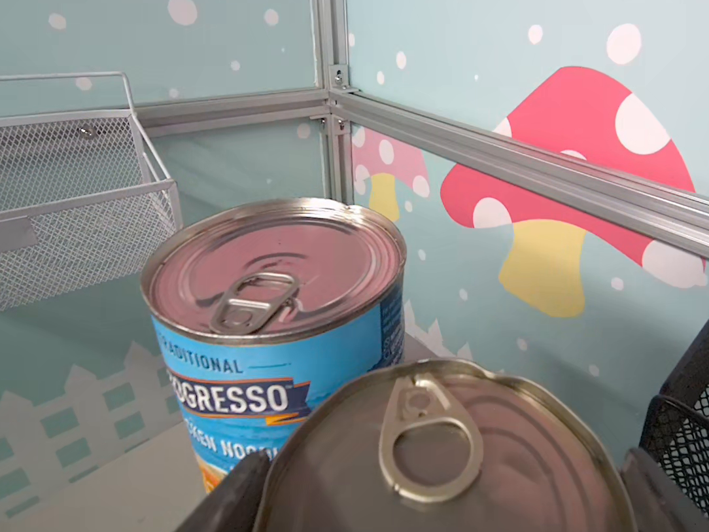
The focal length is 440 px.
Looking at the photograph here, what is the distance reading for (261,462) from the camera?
0.105 m

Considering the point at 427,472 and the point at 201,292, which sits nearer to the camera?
the point at 427,472

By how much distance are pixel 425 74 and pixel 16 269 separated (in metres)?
0.401

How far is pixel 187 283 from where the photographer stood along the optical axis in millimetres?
153

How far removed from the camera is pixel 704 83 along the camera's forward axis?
259 mm

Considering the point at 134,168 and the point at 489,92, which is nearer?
the point at 489,92

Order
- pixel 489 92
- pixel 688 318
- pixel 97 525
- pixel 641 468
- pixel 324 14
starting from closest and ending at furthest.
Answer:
pixel 641 468
pixel 97 525
pixel 688 318
pixel 489 92
pixel 324 14

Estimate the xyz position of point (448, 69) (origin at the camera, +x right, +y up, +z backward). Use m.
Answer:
(0.104, 0.202, -0.458)

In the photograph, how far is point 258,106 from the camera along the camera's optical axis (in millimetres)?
577

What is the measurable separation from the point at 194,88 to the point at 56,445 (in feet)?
1.463

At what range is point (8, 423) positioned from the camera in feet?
1.988

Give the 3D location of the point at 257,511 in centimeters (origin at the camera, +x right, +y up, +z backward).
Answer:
(-1.8, -4.7, -10.0)

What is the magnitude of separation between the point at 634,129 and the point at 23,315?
2.107 feet

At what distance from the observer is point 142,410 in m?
0.692

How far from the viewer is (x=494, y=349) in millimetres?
529

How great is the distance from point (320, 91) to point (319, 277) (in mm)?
515

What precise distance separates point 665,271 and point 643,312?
44mm

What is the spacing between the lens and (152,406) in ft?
2.285

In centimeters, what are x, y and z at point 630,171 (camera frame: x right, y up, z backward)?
(22.7, 7.3, -32.1)

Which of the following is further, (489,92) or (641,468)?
(489,92)

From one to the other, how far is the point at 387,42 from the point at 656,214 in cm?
37.3

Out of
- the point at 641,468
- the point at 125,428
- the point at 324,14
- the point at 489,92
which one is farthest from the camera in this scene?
the point at 125,428

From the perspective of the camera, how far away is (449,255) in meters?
0.552
